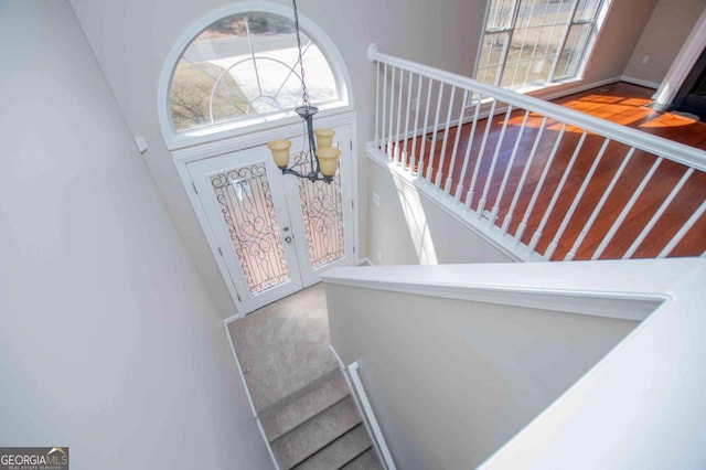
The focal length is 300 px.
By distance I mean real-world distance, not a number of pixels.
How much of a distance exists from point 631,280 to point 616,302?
0.19ft

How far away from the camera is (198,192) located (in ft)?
9.23

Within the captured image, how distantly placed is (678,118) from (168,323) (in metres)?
5.67

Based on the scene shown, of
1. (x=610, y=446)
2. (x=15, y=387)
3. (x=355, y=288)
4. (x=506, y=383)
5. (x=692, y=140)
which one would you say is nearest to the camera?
(x=610, y=446)

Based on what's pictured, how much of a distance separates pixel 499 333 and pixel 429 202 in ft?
6.34

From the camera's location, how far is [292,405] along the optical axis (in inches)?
125

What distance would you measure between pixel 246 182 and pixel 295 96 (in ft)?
3.25

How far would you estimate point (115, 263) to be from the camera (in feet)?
3.37

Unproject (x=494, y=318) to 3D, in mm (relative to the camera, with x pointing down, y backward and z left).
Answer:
(254, -901, -432)

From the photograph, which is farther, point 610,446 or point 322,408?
point 322,408

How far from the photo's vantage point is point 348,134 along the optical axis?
3.29 m

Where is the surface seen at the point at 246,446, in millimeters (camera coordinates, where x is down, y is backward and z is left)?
(1370, -1918, 690)

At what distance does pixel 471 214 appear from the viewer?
236 centimetres

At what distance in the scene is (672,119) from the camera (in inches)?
142

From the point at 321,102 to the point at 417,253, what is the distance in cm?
189

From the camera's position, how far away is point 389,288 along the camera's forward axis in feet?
4.73

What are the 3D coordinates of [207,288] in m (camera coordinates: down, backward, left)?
(0.60, -3.34, 1.64)

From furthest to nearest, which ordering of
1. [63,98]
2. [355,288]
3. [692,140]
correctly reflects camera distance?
[692,140] → [355,288] → [63,98]

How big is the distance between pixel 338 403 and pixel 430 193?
2441mm

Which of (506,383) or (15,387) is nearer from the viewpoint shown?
(15,387)

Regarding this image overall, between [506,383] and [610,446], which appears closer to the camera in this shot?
[610,446]

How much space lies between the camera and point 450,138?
362cm

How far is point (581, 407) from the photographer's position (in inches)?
14.7
